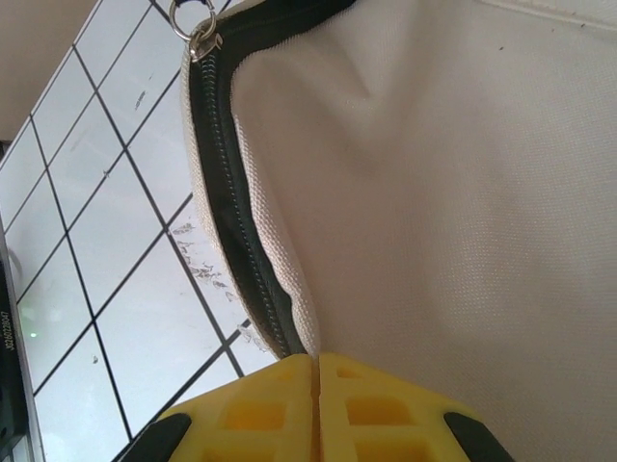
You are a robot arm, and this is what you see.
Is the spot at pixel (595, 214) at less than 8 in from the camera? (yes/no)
Yes

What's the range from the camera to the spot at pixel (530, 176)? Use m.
0.134 m

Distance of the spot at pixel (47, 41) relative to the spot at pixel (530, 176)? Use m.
0.553 m

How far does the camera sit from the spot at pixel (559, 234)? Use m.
0.125 m

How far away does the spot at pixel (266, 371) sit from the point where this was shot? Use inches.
3.2 in

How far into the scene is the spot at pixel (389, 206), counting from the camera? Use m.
0.153 m

